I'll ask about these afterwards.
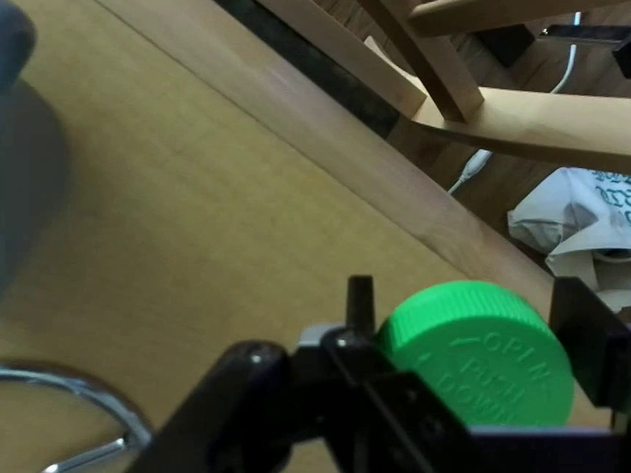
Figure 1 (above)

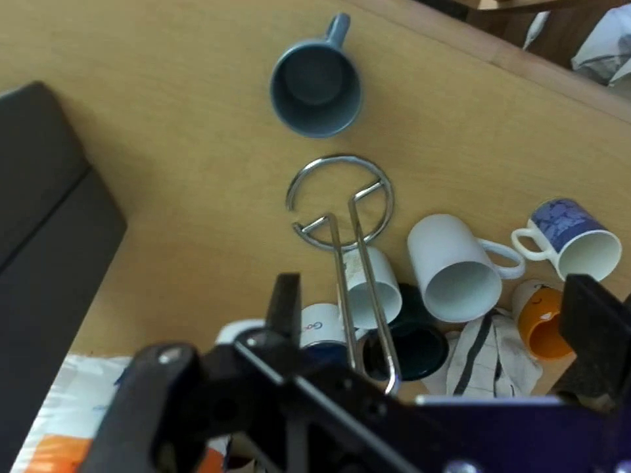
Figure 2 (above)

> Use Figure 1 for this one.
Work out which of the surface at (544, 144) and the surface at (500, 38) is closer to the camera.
The surface at (544, 144).
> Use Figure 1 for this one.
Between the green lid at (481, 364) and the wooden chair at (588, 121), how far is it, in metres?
0.248 metres.
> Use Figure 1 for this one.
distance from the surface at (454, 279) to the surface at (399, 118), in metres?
0.349 metres.
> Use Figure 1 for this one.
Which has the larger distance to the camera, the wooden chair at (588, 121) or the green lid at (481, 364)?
The wooden chair.
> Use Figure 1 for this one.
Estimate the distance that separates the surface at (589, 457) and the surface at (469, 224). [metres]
0.198 metres.
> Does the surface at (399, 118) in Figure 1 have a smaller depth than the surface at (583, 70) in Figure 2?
Yes.
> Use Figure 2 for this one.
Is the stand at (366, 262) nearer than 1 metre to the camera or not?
Yes.
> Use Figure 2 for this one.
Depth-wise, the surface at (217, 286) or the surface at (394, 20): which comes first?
The surface at (394, 20).
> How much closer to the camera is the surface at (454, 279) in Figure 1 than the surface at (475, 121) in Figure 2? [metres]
0.283 metres.
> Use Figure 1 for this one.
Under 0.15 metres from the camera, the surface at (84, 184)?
No.
